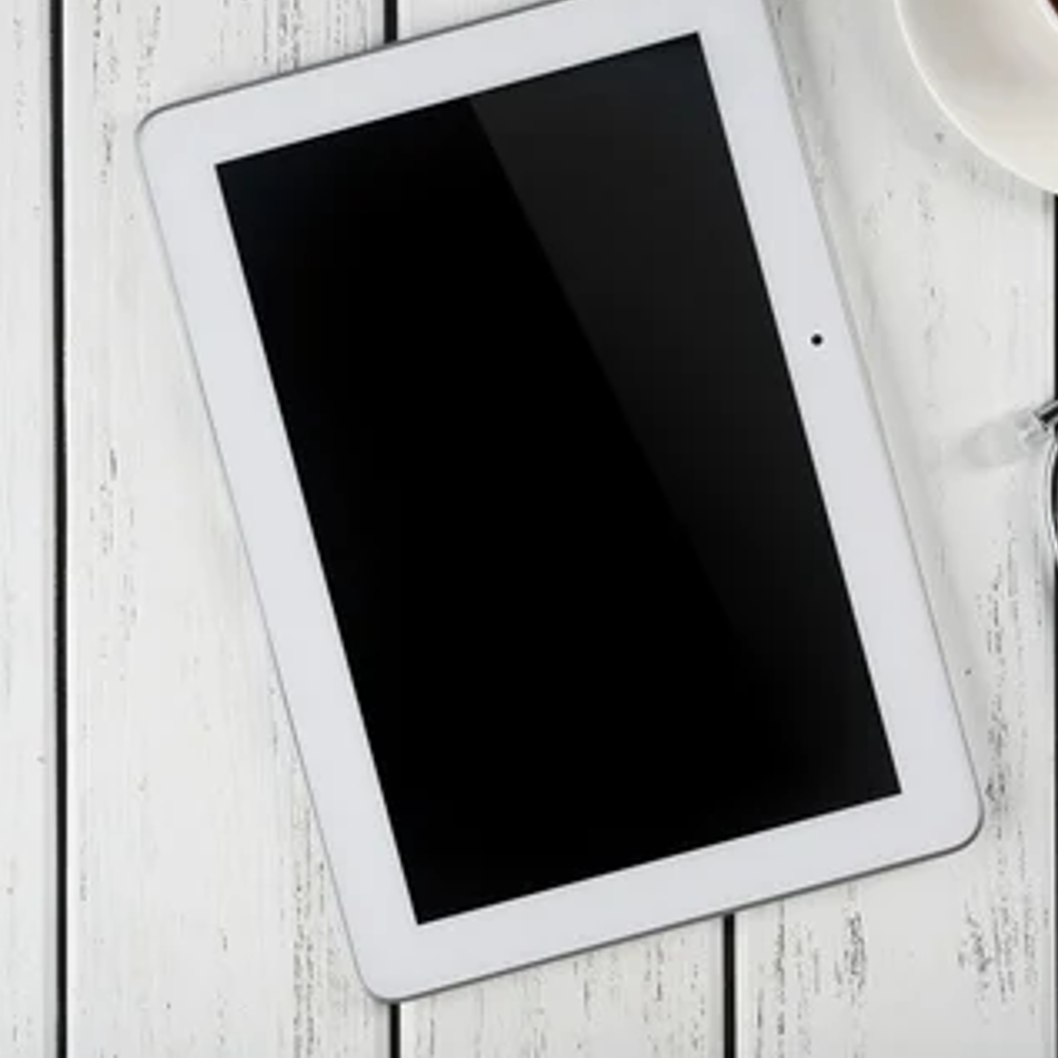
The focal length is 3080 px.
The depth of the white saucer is 33 in.
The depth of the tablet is 34 in.
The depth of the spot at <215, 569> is 35 in.
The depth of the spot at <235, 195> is 34 in.
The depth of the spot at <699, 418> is 34 in.
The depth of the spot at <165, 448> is 35 in.
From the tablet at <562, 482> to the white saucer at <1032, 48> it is 7 in.
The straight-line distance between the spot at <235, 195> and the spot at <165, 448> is 3 in.
